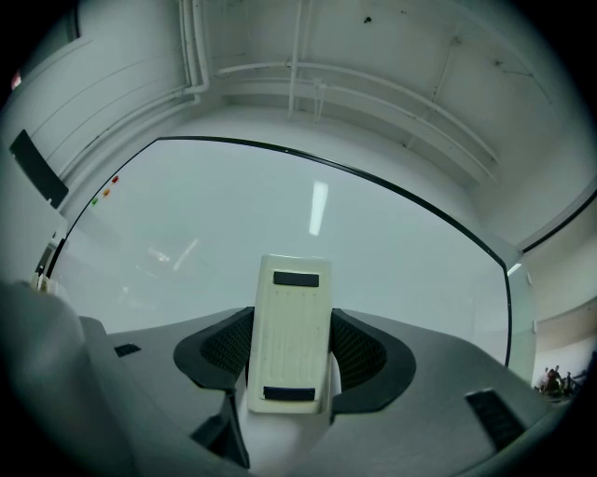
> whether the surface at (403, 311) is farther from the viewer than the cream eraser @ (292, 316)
yes
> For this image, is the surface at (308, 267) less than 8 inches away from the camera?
yes
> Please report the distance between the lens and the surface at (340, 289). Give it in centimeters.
12.2 centimeters
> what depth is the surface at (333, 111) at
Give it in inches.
52.7 inches
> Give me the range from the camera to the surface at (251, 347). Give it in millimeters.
74 millimeters
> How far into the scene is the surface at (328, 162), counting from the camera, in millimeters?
224 millimeters
